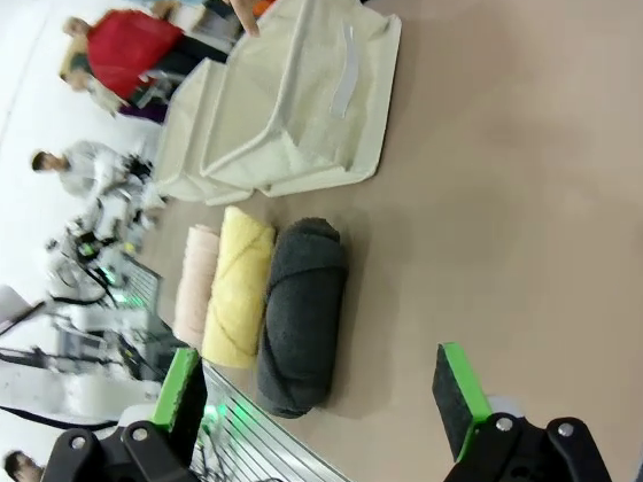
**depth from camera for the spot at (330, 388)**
The z-distance from the camera to the spot at (330, 388) is 44.6 centimetres.

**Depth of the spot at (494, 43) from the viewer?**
From where the picture was taken, the spot at (494, 43) is about 34.1 centimetres away.

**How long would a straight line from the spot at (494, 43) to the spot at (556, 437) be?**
distance from the spot at (494, 43) to the spot at (556, 437) is roughly 36.4 centimetres

